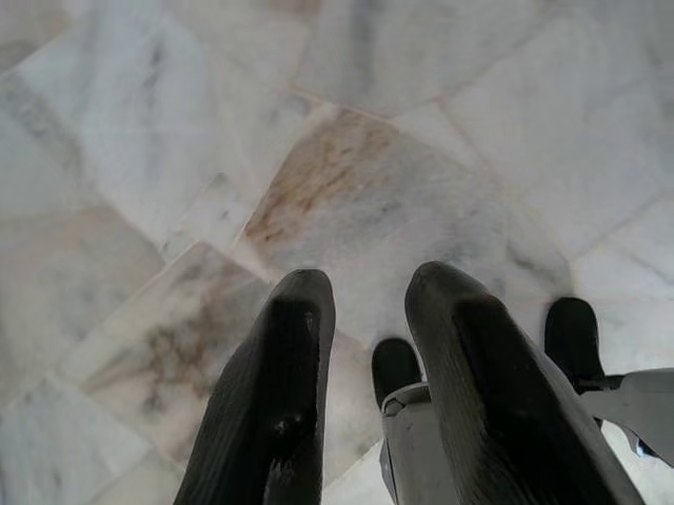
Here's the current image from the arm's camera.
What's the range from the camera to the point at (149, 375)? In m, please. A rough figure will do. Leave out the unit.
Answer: 0.70
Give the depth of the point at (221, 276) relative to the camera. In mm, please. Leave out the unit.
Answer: 702
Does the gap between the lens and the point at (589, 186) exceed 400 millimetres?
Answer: Yes.
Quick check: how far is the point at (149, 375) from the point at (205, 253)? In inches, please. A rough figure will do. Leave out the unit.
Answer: 9
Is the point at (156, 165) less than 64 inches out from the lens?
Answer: Yes.
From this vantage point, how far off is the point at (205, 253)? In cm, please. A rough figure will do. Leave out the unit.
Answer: 71
